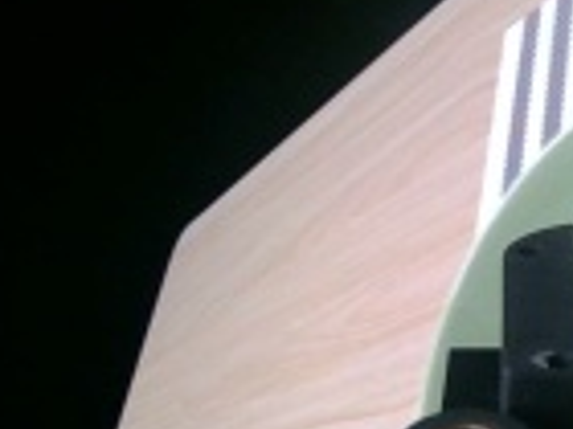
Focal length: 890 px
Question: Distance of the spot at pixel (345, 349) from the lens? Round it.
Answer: Roughly 43 cm.

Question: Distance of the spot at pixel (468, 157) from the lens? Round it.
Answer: Roughly 39 cm.

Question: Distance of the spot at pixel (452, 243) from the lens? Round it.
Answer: Roughly 38 cm.

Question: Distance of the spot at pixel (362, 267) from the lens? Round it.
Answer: Roughly 45 cm.

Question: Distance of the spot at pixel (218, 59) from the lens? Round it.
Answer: Roughly 160 cm.

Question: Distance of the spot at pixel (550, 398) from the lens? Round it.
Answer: Roughly 8 cm.

